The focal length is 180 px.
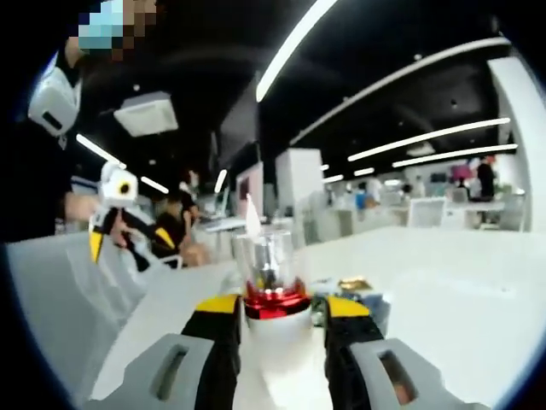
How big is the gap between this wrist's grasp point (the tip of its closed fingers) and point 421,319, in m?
0.211

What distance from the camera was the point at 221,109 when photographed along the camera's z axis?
266.7 cm

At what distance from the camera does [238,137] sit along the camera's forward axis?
2.570 ft

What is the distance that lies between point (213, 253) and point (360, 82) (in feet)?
10.578

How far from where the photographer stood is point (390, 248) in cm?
55.0

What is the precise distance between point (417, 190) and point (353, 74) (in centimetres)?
389.9

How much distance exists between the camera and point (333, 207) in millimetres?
3490

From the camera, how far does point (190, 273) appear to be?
0.497 metres

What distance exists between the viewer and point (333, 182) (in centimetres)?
570.3

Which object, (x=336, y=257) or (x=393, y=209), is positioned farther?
(x=393, y=209)

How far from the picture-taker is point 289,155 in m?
4.517

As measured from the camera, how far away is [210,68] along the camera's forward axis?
5.387 ft

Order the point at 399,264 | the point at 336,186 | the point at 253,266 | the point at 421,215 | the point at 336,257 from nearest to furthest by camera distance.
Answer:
1. the point at 253,266
2. the point at 399,264
3. the point at 336,257
4. the point at 421,215
5. the point at 336,186

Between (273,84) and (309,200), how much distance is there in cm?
276.0

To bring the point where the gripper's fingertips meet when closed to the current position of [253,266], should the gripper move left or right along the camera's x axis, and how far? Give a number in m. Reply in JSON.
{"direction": "left", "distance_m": 0.028}

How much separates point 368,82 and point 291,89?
1.280m

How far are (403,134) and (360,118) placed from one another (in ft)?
5.018

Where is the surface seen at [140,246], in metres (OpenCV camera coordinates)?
(-0.759, 0.170, 0.725)

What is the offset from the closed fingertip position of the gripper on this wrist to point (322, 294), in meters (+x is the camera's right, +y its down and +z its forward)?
(0.064, 0.098, 0.192)

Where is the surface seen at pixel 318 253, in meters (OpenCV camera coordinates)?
(0.124, 0.139, 0.626)

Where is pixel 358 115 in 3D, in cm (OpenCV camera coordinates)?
(157.0, -206.4, 316.0)

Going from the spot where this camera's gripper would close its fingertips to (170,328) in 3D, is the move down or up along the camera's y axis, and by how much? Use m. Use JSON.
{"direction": "down", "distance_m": 0.131}

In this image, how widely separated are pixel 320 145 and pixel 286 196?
1.790 metres

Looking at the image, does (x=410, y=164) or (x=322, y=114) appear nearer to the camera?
(x=322, y=114)

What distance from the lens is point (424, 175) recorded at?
4012 millimetres

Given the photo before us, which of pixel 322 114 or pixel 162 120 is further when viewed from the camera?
pixel 322 114

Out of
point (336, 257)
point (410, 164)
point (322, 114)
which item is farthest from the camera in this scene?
point (410, 164)
